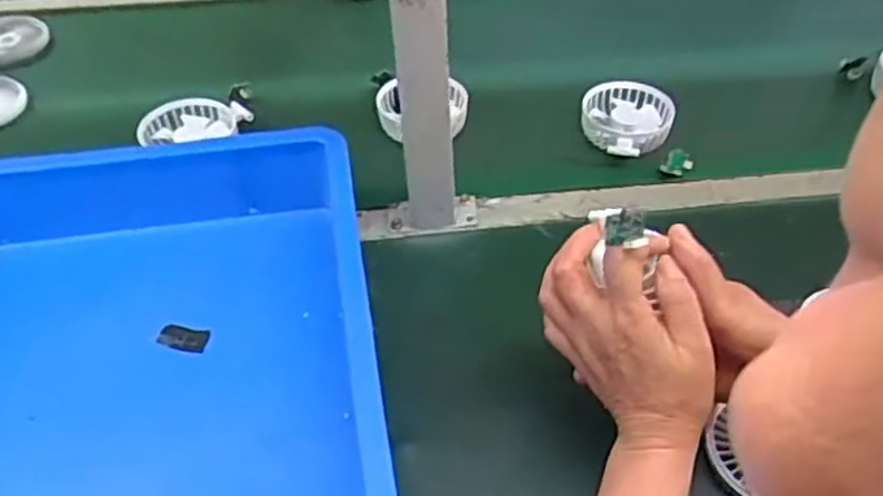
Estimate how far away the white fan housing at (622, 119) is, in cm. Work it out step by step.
Edge pixels: (580, 116), (676, 116)
Actual size ≈ 9.8 cm
Size in the image = 676 − 580 = 96 px
Focal length ≈ 800 px
Depth = focal length × actual size ÷ size in the image = 800 × 9.8 ÷ 96 = 81.7 cm
